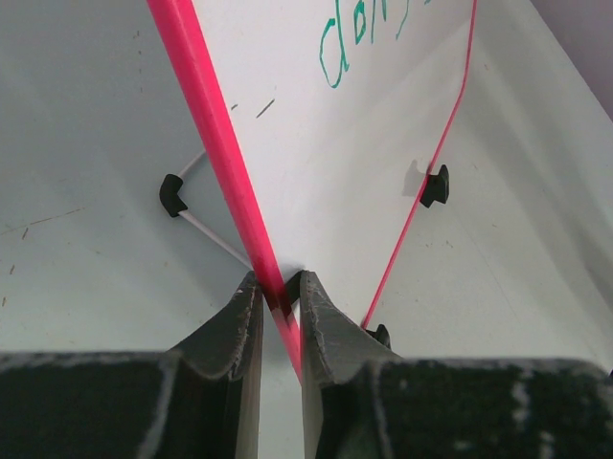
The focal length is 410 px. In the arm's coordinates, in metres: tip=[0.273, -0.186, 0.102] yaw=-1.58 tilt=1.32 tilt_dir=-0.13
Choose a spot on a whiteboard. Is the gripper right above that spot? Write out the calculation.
Whiteboard: pixel (323, 112)
Spot straight below the gripper: (283, 282)
Offset right in the image ≈ -0.011 m (as if seen from straight overhead; perspective puts the point's pixel right of the landing spot)
Offset up in the image ≈ 0.035 m
Image right, in the arm's axes = (cos(yaw), sin(yaw)) = (cos(-1.58), sin(-1.58)) = (-0.009, -1.000)
Image up, in the arm's axes = (-sin(yaw), cos(yaw)) = (1.000, -0.009)
Move = offset right × image right + offset up × image up = -0.011 × (-0.009, -1.000) + 0.035 × (1.000, -0.009) = (0.035, 0.011) m
New position = tip + move = (0.273, -0.186) + (0.035, 0.011) = (0.308, -0.175) m
Distance to move = √(0.035² + 0.011²) = 0.037 m
Lined up (within 0.02 m)? 0.037 ≥ 0.02, so no
